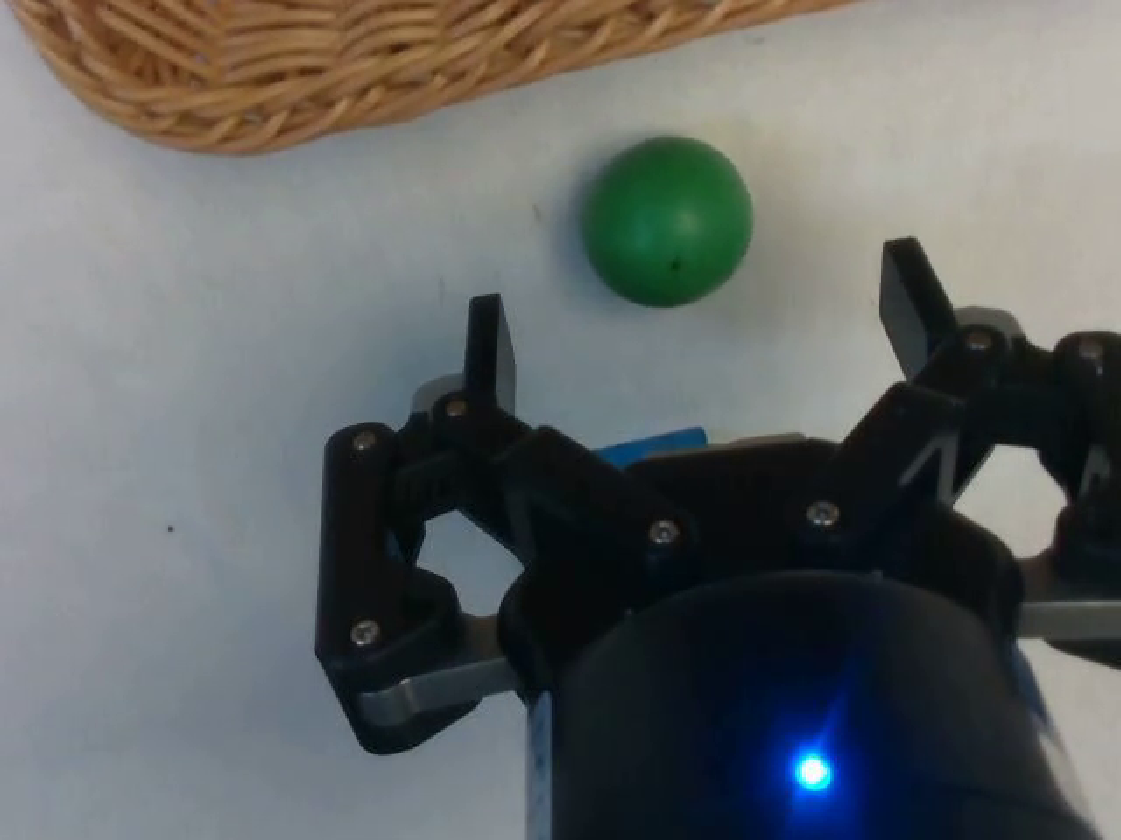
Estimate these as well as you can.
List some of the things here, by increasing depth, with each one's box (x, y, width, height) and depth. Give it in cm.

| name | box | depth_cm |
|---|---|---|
| wicker basket | [9, 0, 841, 154] | 22.2 |
| green ball | [582, 136, 171, 172] | 25.6 |
| blue block | [597, 427, 111, 42] | 34.1 |

